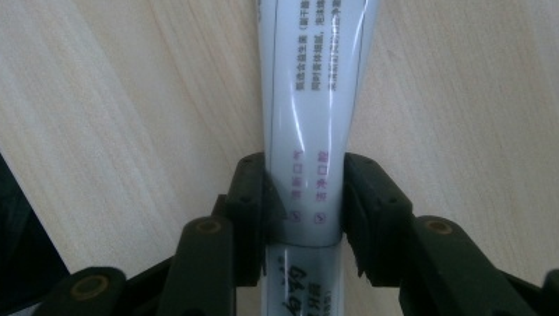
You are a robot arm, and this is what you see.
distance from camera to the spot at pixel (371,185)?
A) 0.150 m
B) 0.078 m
B
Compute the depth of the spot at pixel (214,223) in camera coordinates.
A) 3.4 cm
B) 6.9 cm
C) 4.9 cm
B
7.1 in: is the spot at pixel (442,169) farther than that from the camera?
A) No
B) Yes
A
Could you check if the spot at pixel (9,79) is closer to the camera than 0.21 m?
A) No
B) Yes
B
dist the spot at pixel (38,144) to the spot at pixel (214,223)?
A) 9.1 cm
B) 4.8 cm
A
